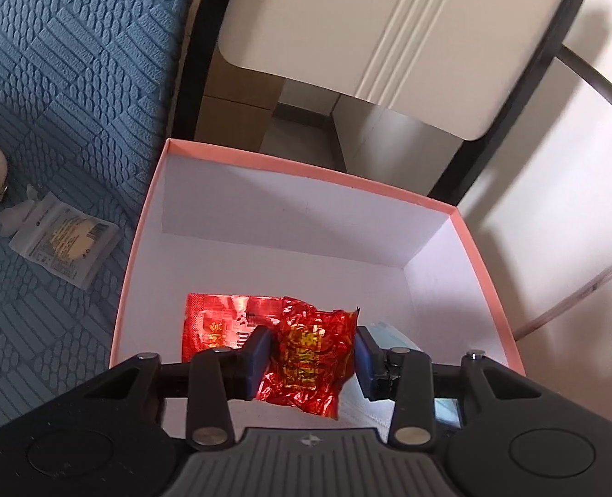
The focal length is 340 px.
When the pink-rimmed box @ <313, 175> and the spot at <302, 295> are compared by camera distance, the farther is the spot at <302, 295>.
Comparing how far the blue quilted cover @ <51, 104> and the crinkled red foil wrapper @ <308, 356> are from the camera, the nearer is the crinkled red foil wrapper.
The segment joining the spot at <494, 215> and the crinkled red foil wrapper @ <308, 356> has a length of 44.8 cm.
The additional distance from the camera to the spot at <392, 271>, beyond the spot at <475, 51>, is 16.2 cm.
The distance of the pink-rimmed box @ <313, 175> from the blue quilted cover @ <51, 104> is about 26.4 cm.
The spot at <413, 226> has a depth from the camera of 36.9 cm.
